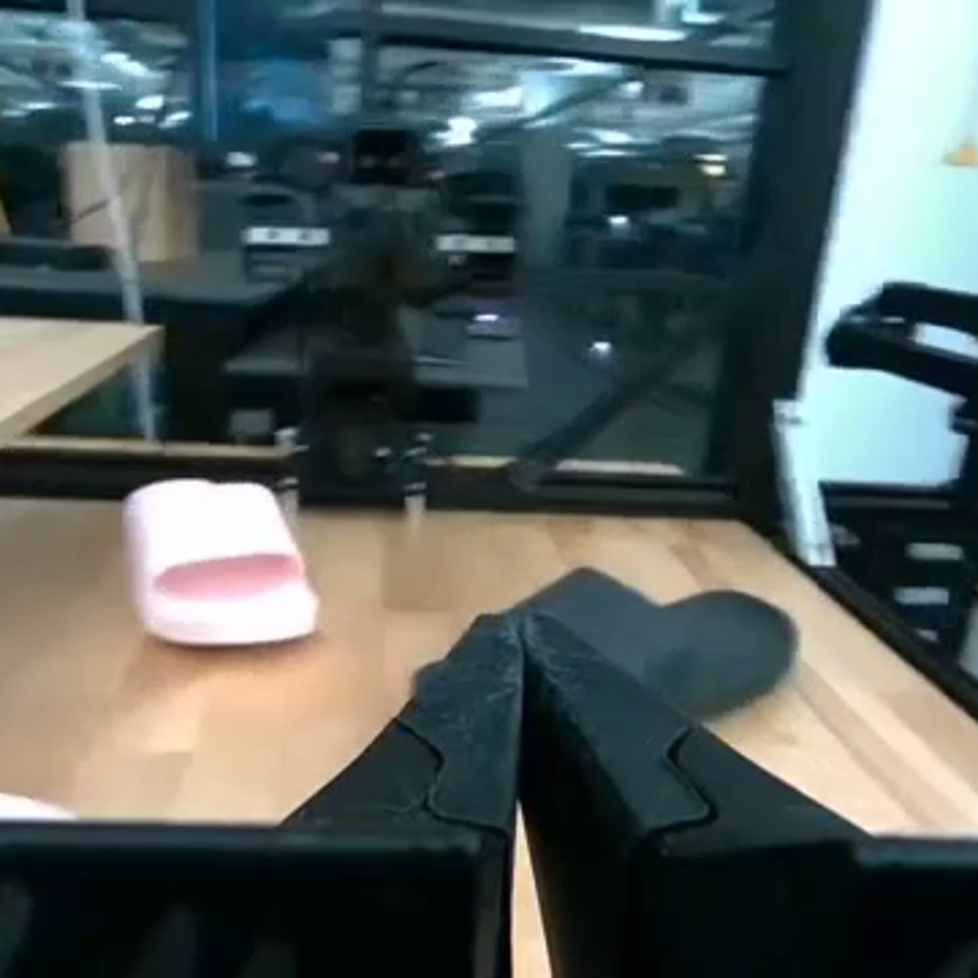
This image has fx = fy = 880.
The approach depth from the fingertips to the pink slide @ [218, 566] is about 38 centimeters.
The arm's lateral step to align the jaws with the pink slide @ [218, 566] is 14 centimeters to the left.
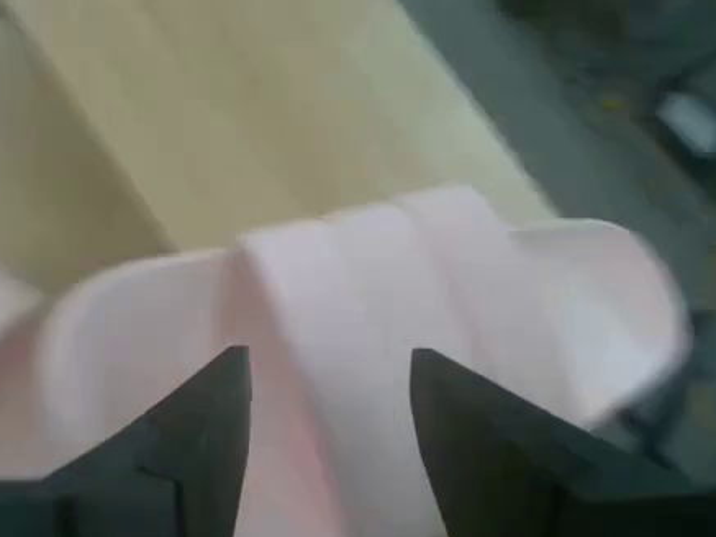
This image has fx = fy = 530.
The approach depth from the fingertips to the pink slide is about 5 centimeters.
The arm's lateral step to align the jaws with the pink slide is 5 centimeters to the right.
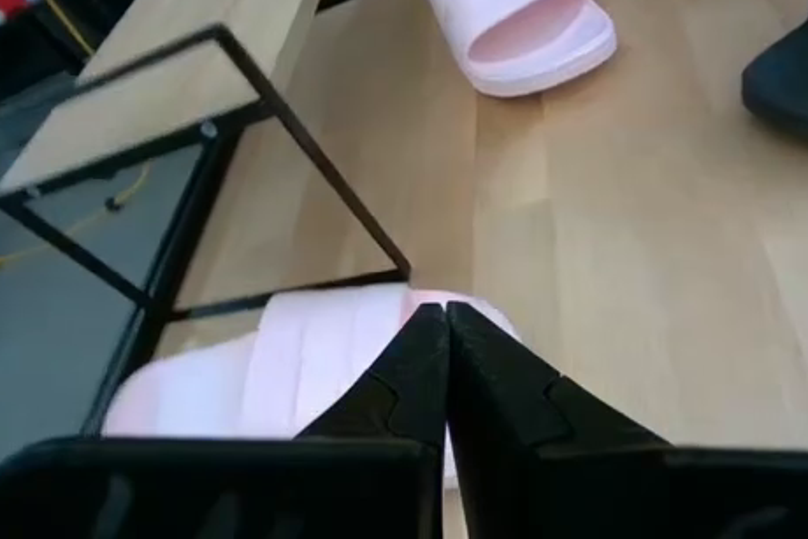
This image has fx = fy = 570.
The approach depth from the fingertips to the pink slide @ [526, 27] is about 31 centimeters.
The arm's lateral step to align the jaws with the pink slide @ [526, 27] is 8 centimeters to the right.
